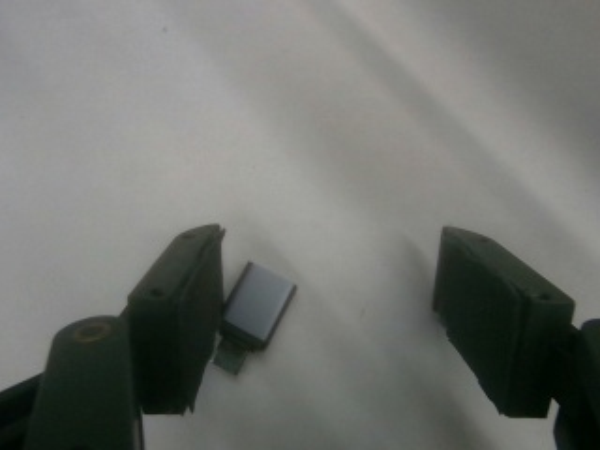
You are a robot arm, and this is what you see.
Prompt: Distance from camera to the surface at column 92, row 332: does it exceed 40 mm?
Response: Yes.

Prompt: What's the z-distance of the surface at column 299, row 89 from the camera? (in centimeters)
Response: I'd say 12.8 cm.

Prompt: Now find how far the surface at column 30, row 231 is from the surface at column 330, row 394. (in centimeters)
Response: They're about 9.3 cm apart.

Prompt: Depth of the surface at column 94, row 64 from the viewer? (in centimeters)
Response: I'd say 12.8 cm.

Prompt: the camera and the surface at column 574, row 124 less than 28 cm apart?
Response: Yes.

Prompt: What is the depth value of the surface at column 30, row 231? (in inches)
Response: Roughly 4.4 in.

